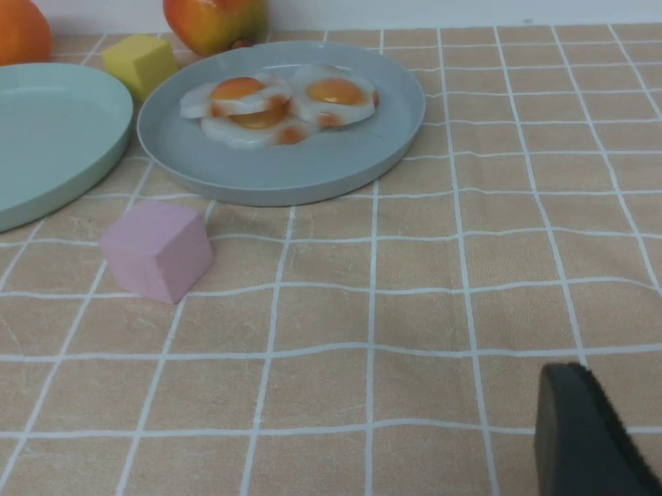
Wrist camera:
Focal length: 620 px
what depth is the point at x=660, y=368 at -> Approx. 0.263m.
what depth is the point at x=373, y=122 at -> Approx. 0.428m.
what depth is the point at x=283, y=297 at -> Approx. 0.315m.
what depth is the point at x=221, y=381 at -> Approx. 0.283m.
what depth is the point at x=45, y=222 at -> Approx. 0.378m.
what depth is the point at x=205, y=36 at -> Approx. 0.490m.
